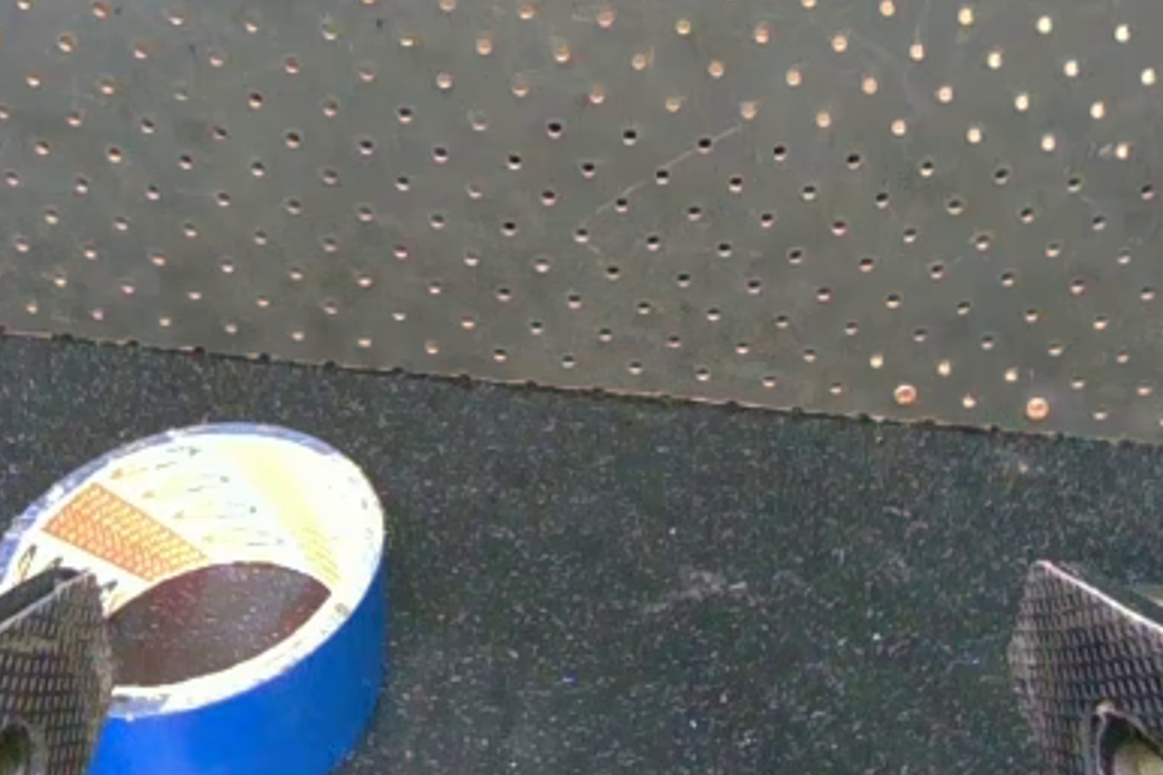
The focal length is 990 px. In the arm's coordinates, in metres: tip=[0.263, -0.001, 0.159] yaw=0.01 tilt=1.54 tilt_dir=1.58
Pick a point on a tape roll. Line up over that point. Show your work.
Tape roll: at (194, 592)
Going straight down, the gripper lands: below the image
Gap right in the image ≈ -0.096 m
Gap up in the image ≈ 0.128 m
Image right, in the arm's axes = (cos(yaw), sin(yaw)) = (cos(0.01), sin(0.01)) = (1.000, 0.010)
Image up, in the arm's axes = (-sin(yaw), cos(yaw)) = (-0.010, 1.000)
Move = gap right × image right + gap up × image up = -0.096 × (1.000, 0.010) + 0.128 × (-0.010, 1.000) = (-0.097, 0.127) m
Goal = tip + move = (0.263, -0.001) + (-0.097, 0.127) = (0.166, 0.126) m
Length of the move = √((-0.097)² + 0.127²) = 0.160 m
Lined up to begin with (within 0.02 m)? 0.160 ≥ 0.02, so no
